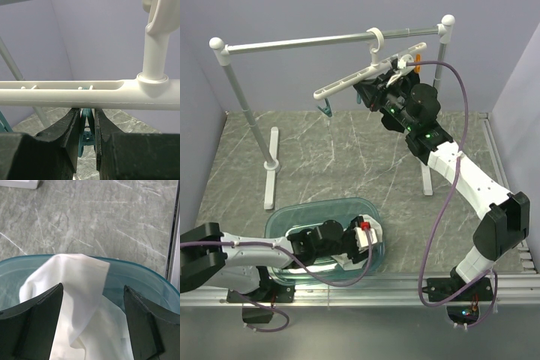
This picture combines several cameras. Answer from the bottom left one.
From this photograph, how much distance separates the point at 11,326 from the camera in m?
0.066

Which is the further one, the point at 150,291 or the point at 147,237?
the point at 147,237

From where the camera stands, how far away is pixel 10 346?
6.8cm

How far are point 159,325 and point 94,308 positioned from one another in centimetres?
10.4

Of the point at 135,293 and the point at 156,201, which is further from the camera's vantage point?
the point at 156,201

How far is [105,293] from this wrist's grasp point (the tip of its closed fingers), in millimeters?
81

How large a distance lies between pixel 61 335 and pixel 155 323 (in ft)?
0.460

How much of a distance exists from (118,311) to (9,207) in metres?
0.319

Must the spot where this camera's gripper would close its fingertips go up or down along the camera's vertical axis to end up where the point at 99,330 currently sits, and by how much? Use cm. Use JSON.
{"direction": "down", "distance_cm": 5.9}

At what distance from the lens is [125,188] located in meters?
0.279

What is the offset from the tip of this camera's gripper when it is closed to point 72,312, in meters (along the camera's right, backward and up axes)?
(-0.023, -0.017, -0.029)

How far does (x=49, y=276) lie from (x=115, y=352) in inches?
4.99

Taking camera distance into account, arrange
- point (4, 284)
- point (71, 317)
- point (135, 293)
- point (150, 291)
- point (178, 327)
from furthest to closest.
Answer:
point (4, 284), point (71, 317), point (150, 291), point (135, 293), point (178, 327)

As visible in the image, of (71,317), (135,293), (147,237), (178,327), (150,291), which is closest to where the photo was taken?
(178,327)

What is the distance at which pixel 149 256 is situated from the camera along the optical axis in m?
0.228

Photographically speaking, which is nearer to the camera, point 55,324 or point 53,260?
point 55,324

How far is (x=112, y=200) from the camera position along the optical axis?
277 millimetres

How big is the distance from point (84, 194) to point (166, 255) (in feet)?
0.658

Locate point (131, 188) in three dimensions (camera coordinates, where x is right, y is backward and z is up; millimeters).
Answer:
(79, -276, 157)

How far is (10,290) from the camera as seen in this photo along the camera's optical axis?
265mm

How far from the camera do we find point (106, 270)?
0.470 feet

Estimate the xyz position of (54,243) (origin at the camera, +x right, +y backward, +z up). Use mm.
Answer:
(-65, -275, 49)

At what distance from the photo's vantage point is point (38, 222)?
0.300 m

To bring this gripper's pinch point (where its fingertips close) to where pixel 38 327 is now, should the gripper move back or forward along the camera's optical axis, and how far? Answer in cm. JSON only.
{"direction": "back", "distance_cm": 5.6}

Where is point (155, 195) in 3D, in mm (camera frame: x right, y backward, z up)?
(120, -259, 136)

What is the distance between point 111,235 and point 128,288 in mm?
144

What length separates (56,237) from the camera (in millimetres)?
278
